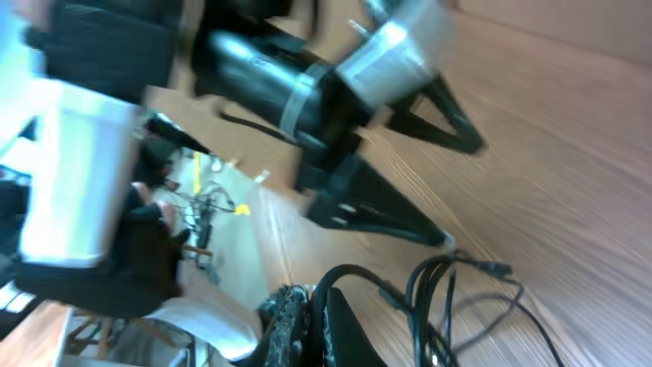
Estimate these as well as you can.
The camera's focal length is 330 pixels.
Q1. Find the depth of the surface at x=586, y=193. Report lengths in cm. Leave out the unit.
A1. 48.2

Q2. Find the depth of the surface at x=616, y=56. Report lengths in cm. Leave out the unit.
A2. 56.1

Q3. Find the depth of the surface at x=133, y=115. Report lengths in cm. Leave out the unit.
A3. 21.8

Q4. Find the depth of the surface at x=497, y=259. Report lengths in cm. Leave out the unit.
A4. 50.6

